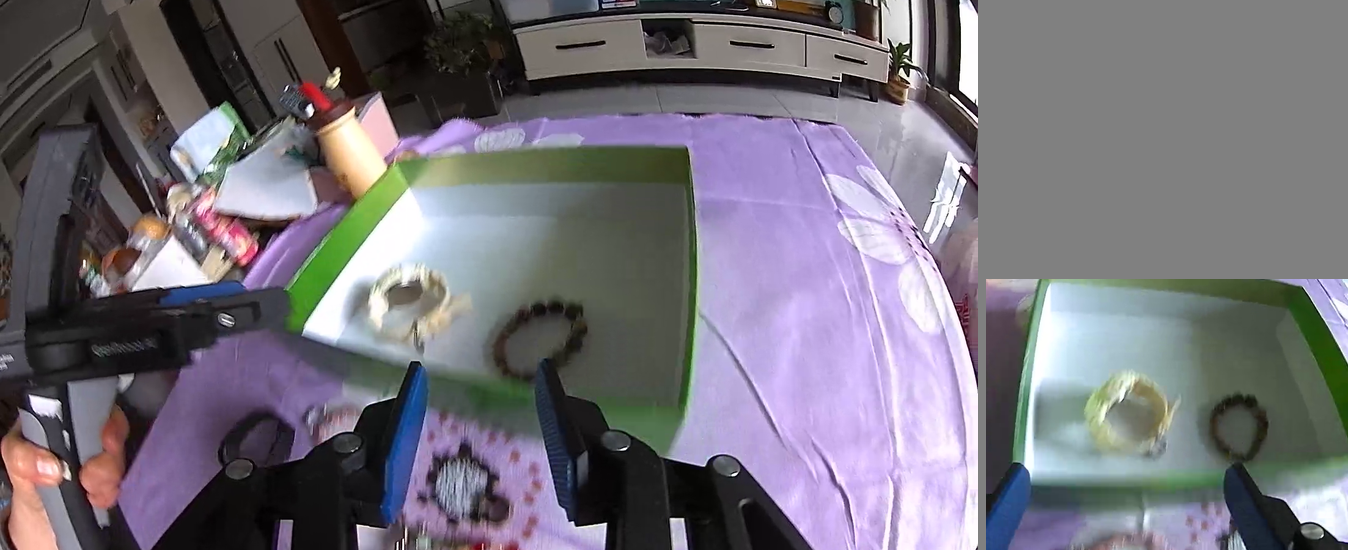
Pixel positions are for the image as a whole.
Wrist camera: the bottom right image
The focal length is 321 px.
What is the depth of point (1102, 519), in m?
0.21
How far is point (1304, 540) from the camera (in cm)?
6.7
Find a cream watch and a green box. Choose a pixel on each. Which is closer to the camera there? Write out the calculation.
Cream watch: at (1129, 413), depth ≈ 26.2 cm
Green box: at (1035, 324), depth ≈ 22.6 cm
Depths: 22.6 < 26.2
Answer: green box
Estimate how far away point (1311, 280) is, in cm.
47.7
